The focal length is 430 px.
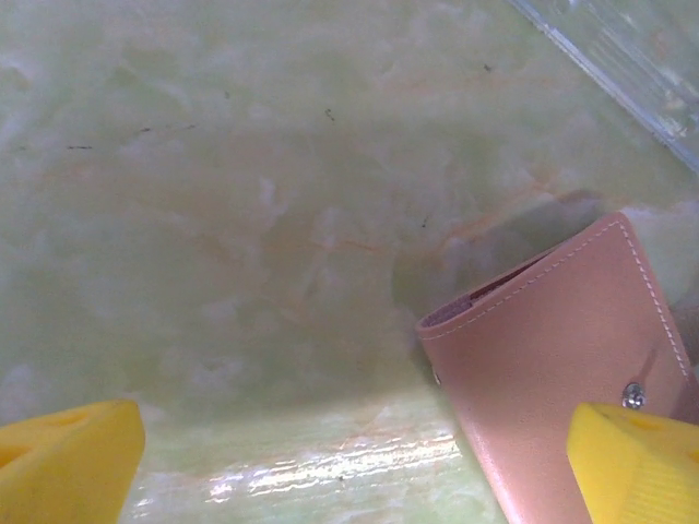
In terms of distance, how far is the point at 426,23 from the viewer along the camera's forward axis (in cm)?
13.0

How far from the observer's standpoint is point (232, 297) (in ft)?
0.395

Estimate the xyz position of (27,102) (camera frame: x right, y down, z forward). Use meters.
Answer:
(-0.083, -0.041, 0.109)

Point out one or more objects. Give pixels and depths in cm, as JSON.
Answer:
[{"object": "table", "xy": [218, 163], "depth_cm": 11.9}]

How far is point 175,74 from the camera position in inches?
4.57

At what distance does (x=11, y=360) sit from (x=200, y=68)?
92 millimetres

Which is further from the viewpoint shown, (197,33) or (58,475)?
(197,33)

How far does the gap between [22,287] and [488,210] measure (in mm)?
133

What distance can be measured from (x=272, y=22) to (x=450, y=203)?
74 millimetres

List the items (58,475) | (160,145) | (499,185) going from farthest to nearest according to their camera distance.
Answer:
(499,185), (160,145), (58,475)

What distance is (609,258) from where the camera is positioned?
0.131 meters

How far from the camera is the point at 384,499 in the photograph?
0.131 meters

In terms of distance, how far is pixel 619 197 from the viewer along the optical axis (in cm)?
14.5

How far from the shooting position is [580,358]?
12.8 cm

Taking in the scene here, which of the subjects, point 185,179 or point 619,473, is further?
point 185,179

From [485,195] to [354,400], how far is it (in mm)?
75

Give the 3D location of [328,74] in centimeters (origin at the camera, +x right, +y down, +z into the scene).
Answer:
(-0.6, -5.4, 12.4)

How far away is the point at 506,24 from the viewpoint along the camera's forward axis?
13.5 cm
